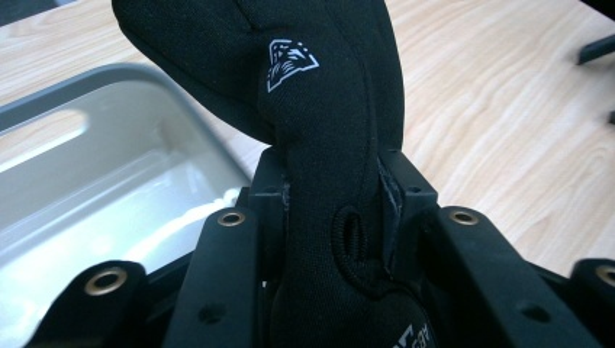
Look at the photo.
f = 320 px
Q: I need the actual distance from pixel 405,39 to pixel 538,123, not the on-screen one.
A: 17.3 cm.
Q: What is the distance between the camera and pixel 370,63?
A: 10.3 cm.
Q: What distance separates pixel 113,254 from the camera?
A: 21.8 cm.
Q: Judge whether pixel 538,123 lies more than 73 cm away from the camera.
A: No.
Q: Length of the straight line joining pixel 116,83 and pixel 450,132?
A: 28.9 cm.
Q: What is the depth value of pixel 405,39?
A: 37.2 cm.
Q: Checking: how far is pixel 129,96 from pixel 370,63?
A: 18.7 cm.
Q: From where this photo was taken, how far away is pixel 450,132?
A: 31.0 cm.
